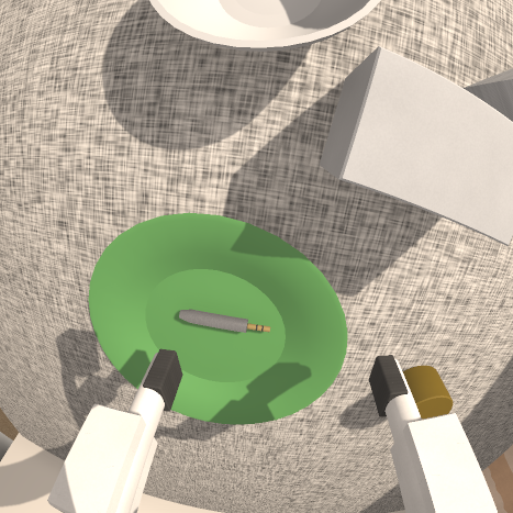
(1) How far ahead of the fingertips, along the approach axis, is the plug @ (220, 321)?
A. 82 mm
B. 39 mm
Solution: B
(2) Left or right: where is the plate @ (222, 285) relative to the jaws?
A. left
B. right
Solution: A
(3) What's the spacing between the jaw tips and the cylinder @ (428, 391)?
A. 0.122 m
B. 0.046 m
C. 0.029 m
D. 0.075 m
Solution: A
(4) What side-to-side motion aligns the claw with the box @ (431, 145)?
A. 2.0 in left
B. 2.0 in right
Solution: B
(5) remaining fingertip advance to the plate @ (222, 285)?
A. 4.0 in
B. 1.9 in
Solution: B
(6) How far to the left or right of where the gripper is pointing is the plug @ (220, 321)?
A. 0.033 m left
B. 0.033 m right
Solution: A
